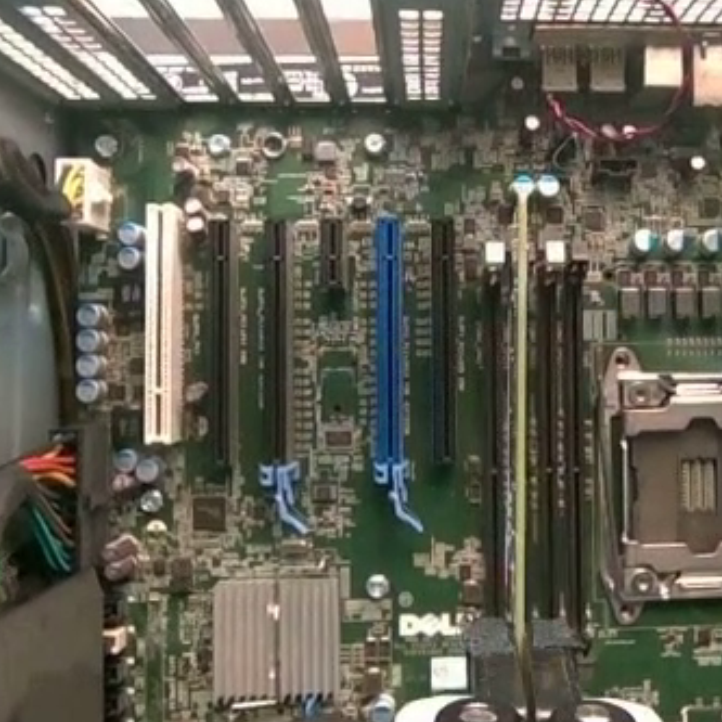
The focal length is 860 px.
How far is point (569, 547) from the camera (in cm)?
31.9
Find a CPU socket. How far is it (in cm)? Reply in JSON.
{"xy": [699, 447], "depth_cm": 32.3}
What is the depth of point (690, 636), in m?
0.322
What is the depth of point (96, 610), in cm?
28.3
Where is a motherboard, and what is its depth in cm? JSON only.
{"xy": [321, 291], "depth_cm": 32.2}
